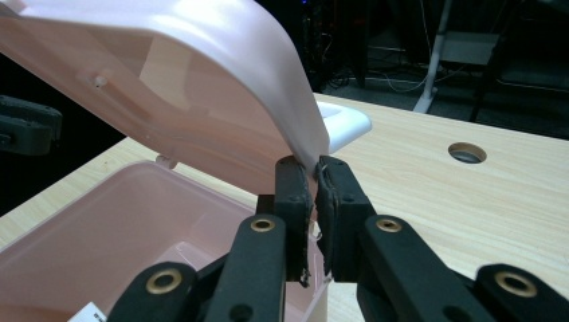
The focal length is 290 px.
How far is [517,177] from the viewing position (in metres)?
0.378

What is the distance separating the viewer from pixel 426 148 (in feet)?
1.451

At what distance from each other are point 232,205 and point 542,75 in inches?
47.53

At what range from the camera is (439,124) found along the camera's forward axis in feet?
1.588

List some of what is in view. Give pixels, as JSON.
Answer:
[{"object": "lid", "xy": [203, 81]}]

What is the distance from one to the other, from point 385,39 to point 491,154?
182.3cm

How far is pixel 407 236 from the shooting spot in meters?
0.065

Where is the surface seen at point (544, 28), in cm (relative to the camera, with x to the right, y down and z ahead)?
(81.3, -41.2, 90.8)

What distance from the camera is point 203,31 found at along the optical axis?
7.4 cm

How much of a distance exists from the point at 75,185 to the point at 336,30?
1.839 meters

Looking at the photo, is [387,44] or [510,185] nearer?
[510,185]

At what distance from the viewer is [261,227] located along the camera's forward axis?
0.229 feet

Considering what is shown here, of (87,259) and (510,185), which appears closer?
(87,259)

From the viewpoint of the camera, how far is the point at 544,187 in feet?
1.189

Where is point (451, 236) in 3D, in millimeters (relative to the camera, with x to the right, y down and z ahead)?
(187, 85, 323)

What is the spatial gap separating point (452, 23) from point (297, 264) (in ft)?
5.694

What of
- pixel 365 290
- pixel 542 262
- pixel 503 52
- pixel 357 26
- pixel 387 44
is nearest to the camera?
pixel 365 290

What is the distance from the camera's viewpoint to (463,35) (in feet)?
4.563
